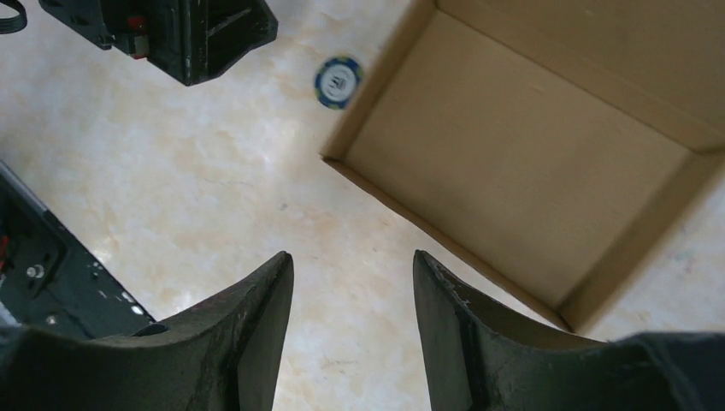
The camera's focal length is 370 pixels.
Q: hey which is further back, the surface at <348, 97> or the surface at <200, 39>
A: the surface at <348, 97>
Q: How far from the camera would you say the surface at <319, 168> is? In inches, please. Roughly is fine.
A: ~11 inches
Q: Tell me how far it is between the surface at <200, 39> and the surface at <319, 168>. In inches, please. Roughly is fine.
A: ~5 inches
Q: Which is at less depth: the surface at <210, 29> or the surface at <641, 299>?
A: the surface at <210, 29>
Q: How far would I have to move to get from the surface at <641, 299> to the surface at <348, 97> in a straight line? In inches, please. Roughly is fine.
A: ~9 inches
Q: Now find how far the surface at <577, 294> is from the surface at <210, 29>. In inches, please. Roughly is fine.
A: ~10 inches
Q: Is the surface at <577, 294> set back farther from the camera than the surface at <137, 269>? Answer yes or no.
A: no
